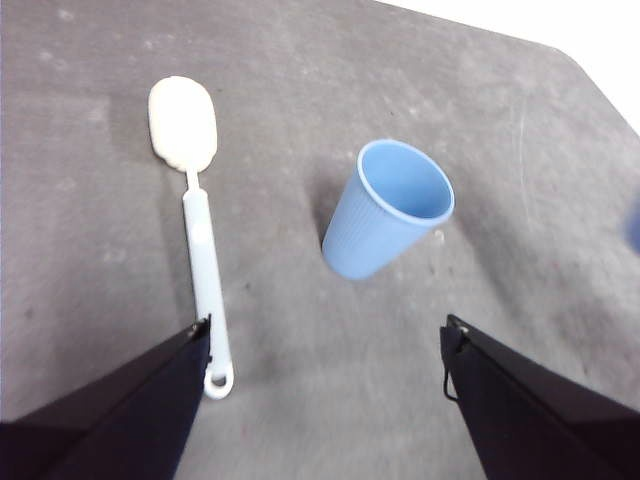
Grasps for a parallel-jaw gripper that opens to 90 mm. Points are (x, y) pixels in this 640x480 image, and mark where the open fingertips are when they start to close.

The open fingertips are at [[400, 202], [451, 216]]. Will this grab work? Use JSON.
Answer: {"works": true}

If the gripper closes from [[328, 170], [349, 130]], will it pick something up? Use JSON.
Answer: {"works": false, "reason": "slips"}

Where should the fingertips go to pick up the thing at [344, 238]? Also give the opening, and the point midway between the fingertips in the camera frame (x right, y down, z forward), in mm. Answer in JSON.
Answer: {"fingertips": [[333, 189], [434, 241]], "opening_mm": 90, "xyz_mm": [45, -19, 354]}

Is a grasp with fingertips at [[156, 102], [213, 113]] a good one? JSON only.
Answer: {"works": false, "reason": "finger_hits_object"}

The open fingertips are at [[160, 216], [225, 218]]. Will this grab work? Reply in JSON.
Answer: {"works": true}

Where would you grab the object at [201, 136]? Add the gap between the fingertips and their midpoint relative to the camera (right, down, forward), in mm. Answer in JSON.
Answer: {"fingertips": [[155, 170], [231, 211]], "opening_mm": 72, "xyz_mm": [-114, -42, 388]}

